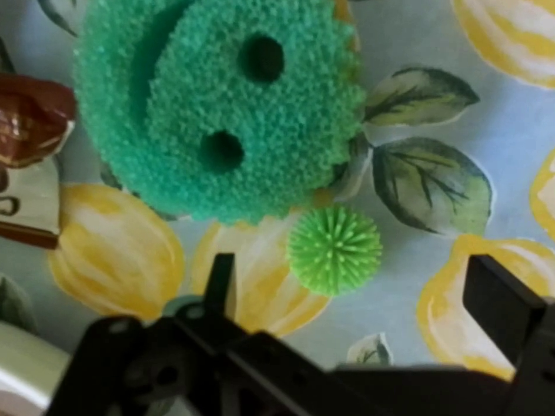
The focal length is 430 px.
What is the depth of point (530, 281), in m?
0.191
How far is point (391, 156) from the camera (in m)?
0.179
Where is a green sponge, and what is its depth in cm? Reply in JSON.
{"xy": [247, 106], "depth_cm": 14.2}
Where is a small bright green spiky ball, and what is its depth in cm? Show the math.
Pixel: (334, 251)
Edges: (288, 261), (379, 238)
Size in the image = √((379 - 288)² + (261 - 238)²) = 94 px
Real size ≈ 3.8 cm
Distance = focal length × real size / size in the image = 430 × 3.8 / 94 = 17.4 cm
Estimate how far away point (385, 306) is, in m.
0.205
